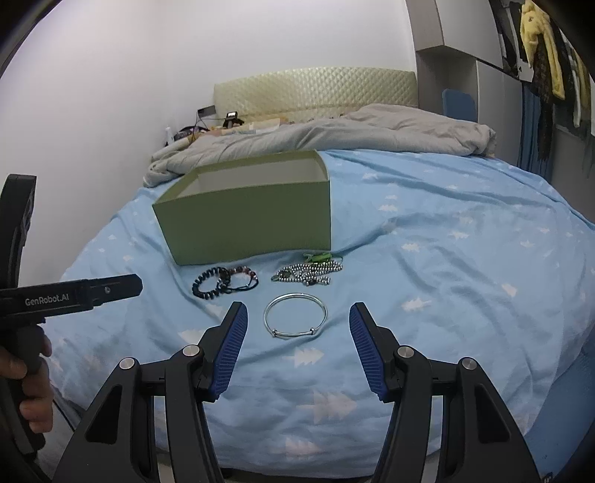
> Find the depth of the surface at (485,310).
6.9 inches
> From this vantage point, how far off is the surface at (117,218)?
22.4 inches
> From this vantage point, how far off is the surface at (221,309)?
9.2 inches
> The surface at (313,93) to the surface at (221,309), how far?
72.4 inches
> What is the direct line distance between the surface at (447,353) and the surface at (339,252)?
7.4 inches
